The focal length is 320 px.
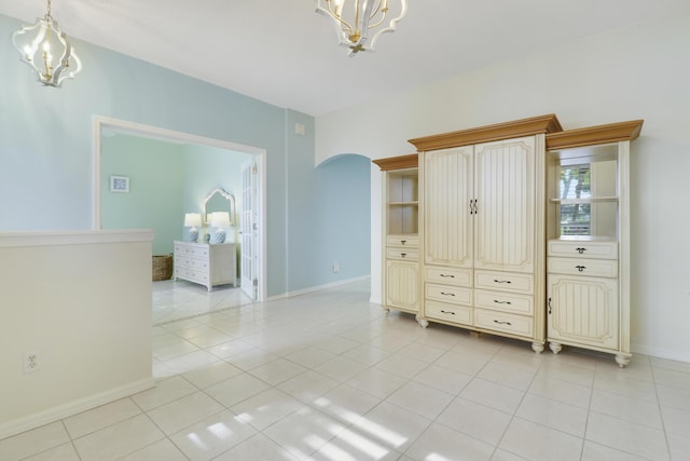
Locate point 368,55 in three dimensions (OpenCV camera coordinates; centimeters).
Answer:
(23, -175, 322)

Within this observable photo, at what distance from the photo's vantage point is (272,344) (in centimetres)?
293

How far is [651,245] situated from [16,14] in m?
5.46

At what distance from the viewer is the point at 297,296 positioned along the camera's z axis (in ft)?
15.9

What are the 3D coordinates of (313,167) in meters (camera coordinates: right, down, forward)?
(-0.51, -0.99, 5.11)

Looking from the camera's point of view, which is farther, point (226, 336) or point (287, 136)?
point (287, 136)

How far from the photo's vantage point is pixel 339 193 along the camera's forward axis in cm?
556

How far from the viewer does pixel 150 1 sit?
7.90 ft

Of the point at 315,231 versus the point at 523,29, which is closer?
the point at 523,29

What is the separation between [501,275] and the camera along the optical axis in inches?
114

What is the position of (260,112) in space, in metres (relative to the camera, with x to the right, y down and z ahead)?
(-1.16, -1.61, 4.42)

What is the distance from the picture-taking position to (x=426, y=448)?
157 cm

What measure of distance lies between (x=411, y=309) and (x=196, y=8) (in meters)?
3.37

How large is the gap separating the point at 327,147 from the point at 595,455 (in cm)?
441

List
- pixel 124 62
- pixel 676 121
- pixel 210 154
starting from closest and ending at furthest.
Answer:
pixel 676 121 → pixel 124 62 → pixel 210 154

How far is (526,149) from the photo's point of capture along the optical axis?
2.74 metres

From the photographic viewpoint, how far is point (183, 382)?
7.37ft

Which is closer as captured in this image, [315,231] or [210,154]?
[315,231]

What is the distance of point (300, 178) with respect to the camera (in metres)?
4.92

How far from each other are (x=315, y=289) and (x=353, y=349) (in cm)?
243

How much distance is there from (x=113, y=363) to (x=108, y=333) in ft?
0.65

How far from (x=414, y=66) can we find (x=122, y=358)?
3.62 m

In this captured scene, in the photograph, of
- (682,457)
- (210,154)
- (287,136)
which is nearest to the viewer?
(682,457)
